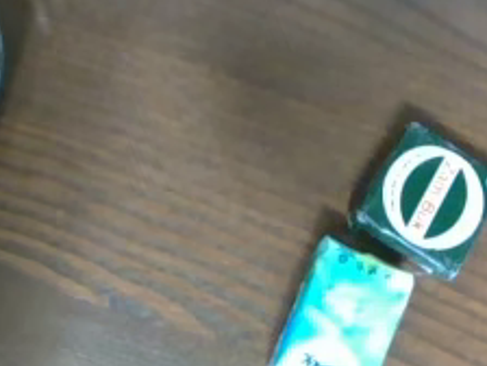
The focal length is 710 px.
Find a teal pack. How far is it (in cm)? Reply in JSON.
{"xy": [355, 293], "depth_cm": 35.5}
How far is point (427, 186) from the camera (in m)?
0.38
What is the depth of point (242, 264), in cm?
38.5
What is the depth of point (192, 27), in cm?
41.4
